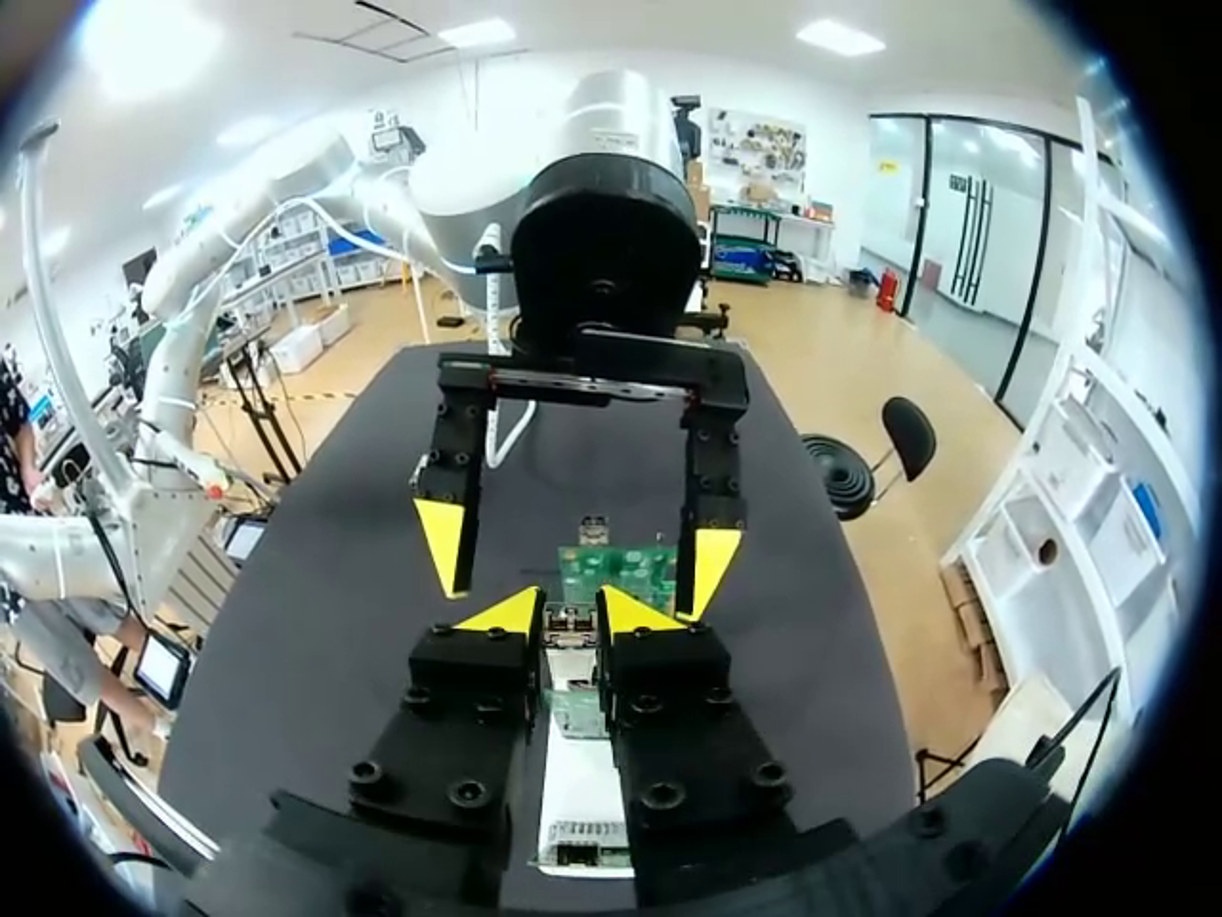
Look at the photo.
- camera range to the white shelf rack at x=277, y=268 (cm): 237.0
